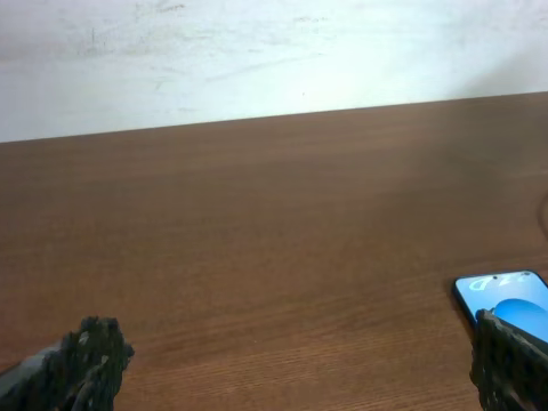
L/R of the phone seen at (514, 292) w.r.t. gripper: right
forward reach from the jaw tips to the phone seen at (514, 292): 16.7 cm
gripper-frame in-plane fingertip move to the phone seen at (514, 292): 17.3 cm right, then 12.2 cm down
